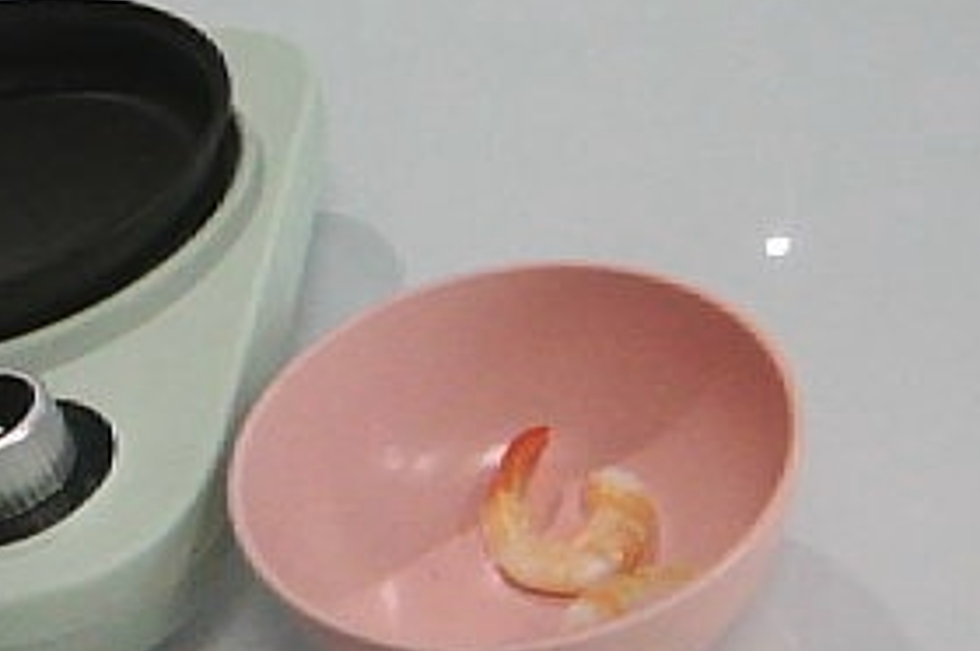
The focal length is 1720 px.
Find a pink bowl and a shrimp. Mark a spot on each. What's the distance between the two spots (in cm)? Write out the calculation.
Pink bowl: at (369, 453), depth: about 43.8 cm
Shrimp: at (617, 540), depth: about 42.7 cm
Difference in the image plane: about 6.7 cm
Depth difference = 43.8 - 42.7 = 1.1 cm
Straight-line distance = sqrt(difference in the image plane^2 + depth difference^2) = sqrt(6.7^2 + 1.1^2) = 6.8 cm
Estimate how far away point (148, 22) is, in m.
0.533
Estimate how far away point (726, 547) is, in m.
0.412
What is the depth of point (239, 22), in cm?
69.1
